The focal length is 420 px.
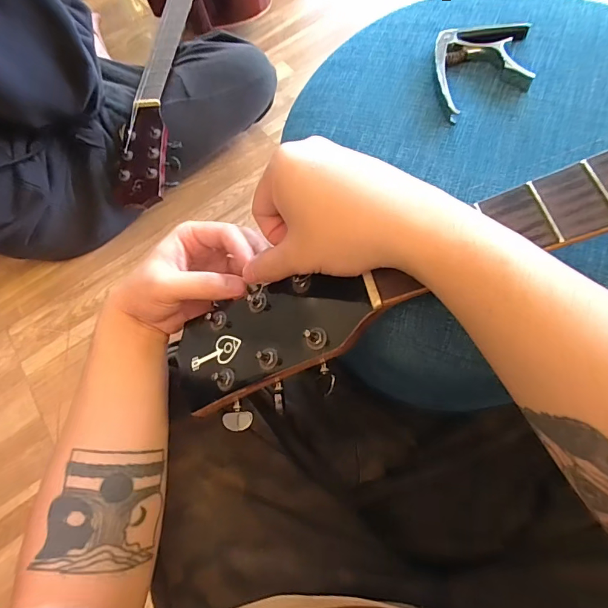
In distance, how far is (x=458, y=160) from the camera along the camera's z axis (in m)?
0.300

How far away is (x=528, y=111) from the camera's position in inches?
12.02

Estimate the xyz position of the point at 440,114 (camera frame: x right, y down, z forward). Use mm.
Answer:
(103, -142, 313)

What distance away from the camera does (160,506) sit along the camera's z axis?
1.162 feet

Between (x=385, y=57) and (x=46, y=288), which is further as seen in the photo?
(x=46, y=288)

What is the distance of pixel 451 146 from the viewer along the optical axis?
0.304 metres

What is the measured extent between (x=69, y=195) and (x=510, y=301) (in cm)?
67.5

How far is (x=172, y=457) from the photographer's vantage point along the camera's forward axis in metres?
0.378

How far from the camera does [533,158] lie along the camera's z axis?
0.289 meters

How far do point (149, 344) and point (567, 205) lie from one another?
12.85 inches

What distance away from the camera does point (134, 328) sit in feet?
1.181

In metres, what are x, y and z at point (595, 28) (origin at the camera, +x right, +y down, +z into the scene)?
(0.230, -0.218, 0.328)

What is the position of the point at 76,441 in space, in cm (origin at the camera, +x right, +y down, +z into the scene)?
(-18.0, 10.9, 33.3)

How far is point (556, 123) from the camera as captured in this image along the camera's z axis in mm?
299

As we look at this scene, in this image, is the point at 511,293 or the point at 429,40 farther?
the point at 429,40

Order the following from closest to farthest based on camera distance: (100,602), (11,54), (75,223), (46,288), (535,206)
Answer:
(535,206), (100,602), (11,54), (75,223), (46,288)

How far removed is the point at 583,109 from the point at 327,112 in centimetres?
18.7

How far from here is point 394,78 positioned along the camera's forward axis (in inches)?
13.22

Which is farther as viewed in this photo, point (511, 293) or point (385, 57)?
point (385, 57)

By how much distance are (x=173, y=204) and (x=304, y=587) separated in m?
0.649

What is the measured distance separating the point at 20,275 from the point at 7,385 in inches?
8.02

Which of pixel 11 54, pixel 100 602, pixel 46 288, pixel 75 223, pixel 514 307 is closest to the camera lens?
pixel 514 307

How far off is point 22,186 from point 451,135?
1.944 feet
